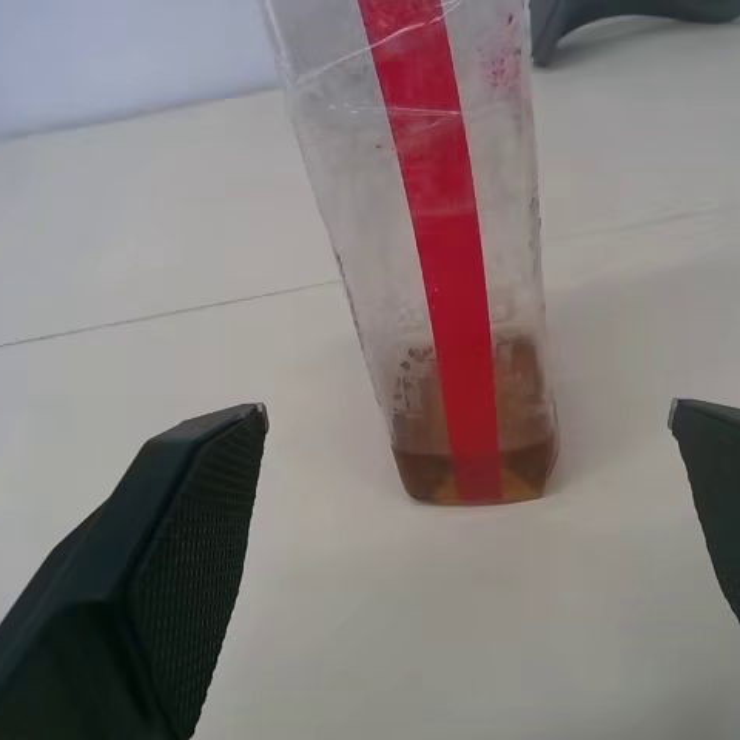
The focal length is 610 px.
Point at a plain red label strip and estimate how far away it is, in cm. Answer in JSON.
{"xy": [407, 30], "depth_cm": 10.4}
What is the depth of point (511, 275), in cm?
13.4
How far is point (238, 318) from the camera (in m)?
0.258
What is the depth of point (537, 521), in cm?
15.0
